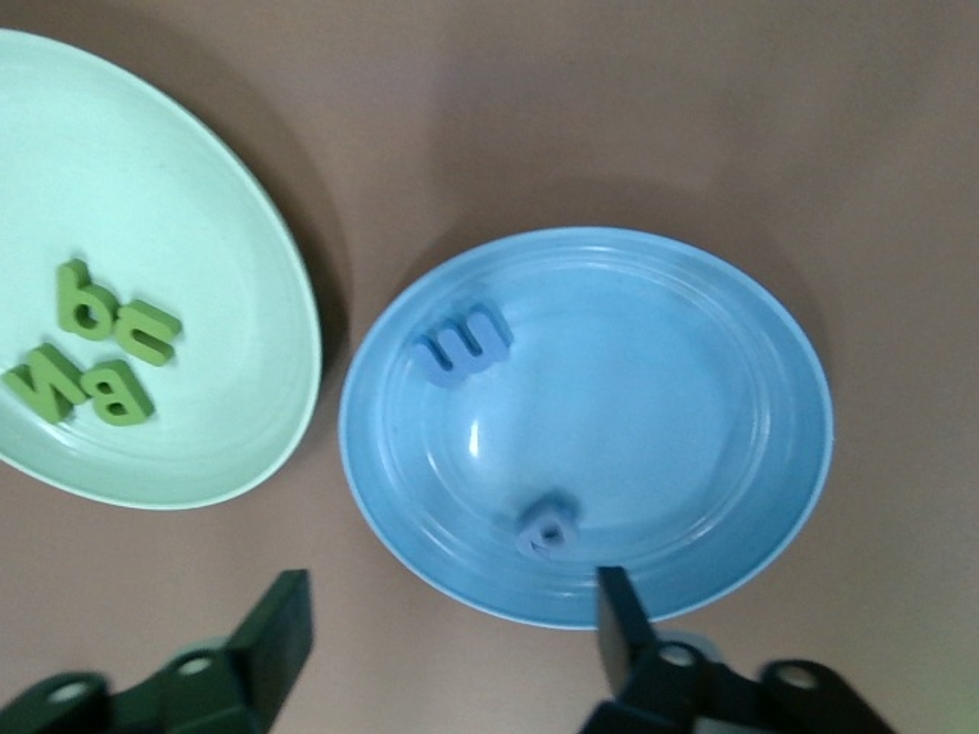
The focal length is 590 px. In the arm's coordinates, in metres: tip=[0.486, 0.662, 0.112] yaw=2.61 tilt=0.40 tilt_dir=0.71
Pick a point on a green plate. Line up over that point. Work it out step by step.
Green plate: at (117, 182)
Spot straight below the gripper: (498, 391)
Gap right in the picture ≈ -0.149 m
Gap up in the picture ≈ 0.086 m
Picture right, in the arm's axes = (cos(yaw), sin(yaw)) = (cos(2.61), sin(2.61)) = (-0.862, 0.507)
Picture up, in the arm's axes = (-sin(yaw), cos(yaw)) = (-0.507, -0.862)
Move = gap right * picture right + gap up * picture up = -0.149 * (-0.862, 0.507) + 0.086 * (-0.507, -0.862) = (0.085, -0.150) m
Goal = tip + move = (0.486, 0.662) + (0.085, -0.150) = (0.571, 0.512) m
Distance to move = sqrt(0.085^2 + (-0.150)^2) = 0.172 m
Lined up to begin with (within 0.02 m)? 0.172 >= 0.02, so no
